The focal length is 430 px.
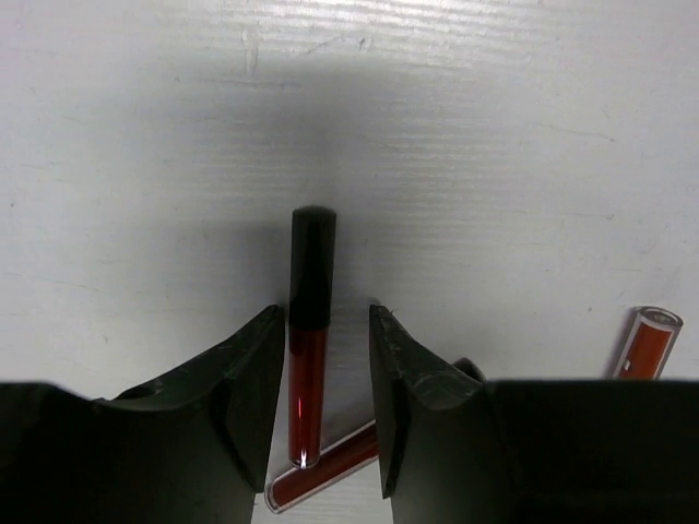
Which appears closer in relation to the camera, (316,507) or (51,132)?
(51,132)

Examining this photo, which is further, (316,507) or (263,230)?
(316,507)

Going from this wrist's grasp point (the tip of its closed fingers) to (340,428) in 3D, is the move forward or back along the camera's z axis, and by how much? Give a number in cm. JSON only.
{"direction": "forward", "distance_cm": 2.4}

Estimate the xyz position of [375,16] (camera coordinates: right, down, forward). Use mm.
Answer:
(9, -66, 112)

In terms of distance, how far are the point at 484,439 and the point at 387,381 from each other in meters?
0.05

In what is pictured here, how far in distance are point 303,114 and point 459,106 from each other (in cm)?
4.5

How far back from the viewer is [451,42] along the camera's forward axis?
11.5cm

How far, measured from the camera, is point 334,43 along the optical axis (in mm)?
115

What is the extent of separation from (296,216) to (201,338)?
60 mm

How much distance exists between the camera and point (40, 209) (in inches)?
5.23

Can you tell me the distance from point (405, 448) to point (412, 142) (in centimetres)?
9.0

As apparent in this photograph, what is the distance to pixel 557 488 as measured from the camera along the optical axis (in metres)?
0.03

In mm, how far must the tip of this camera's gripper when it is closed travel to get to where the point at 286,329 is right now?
15

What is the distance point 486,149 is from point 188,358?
12.5 cm

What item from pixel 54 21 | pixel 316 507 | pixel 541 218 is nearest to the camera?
pixel 54 21

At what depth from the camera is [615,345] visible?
15.8cm

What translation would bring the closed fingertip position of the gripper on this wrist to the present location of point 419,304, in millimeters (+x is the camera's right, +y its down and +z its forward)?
(33, -4, 0)

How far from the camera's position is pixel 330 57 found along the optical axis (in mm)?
116

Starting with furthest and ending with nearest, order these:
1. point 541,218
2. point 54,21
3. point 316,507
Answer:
1. point 316,507
2. point 541,218
3. point 54,21

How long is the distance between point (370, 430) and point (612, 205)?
118mm

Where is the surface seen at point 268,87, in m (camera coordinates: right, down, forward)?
(-0.020, -0.050, 0.119)

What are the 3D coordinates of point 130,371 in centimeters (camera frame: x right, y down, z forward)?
(-7.9, 4.0, 16.0)

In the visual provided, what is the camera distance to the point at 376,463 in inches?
7.17

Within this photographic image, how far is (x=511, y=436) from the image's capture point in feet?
0.11

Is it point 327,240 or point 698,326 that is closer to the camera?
point 327,240

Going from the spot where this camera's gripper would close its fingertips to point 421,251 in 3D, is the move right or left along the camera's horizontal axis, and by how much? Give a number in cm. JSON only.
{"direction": "right", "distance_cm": 3.1}

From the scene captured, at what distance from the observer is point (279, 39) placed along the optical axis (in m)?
0.11
